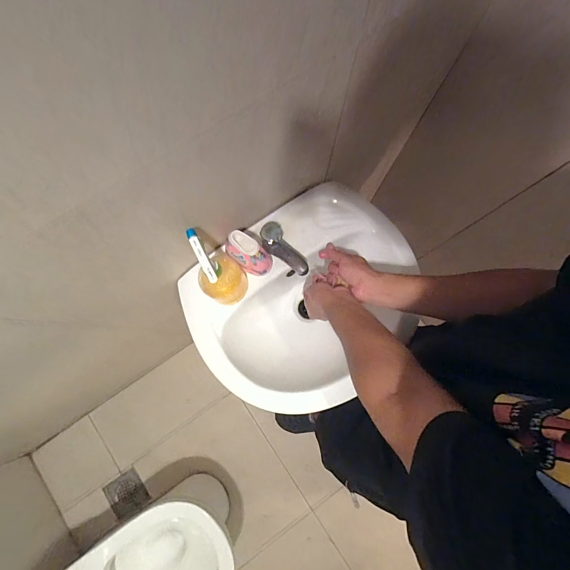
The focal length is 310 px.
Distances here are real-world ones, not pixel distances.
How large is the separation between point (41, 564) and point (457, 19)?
6.717ft

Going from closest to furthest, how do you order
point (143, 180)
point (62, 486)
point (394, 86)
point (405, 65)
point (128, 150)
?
point (128, 150) → point (143, 180) → point (405, 65) → point (394, 86) → point (62, 486)

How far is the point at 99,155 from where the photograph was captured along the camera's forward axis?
1.027ft

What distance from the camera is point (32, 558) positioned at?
1.163 meters

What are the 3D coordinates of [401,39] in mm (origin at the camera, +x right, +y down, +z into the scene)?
(211, -444, 562)

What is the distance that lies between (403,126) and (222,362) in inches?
31.60

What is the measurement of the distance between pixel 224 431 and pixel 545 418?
1.438m

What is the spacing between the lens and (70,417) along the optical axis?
1.392 meters

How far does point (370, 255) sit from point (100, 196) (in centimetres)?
54.7

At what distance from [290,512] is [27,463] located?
113.5 centimetres

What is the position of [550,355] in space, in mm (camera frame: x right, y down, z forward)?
(325, 87, 381)

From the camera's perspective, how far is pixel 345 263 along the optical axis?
23.38 inches

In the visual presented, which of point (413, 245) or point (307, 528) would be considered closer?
point (413, 245)

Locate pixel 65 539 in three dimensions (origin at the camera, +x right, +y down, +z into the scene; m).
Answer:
(-0.897, 1.036, 1.268)

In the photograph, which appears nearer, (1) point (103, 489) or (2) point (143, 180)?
(2) point (143, 180)

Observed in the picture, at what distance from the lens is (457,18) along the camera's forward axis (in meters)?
0.547

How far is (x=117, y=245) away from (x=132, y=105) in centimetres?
23.3

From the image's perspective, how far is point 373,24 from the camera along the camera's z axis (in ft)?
1.560

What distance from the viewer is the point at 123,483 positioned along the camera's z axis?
1.375m

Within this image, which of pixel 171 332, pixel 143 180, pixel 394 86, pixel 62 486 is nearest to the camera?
pixel 143 180

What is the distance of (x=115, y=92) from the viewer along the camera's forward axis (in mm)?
266

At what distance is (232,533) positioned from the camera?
1.364 metres

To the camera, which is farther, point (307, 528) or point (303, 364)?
point (307, 528)
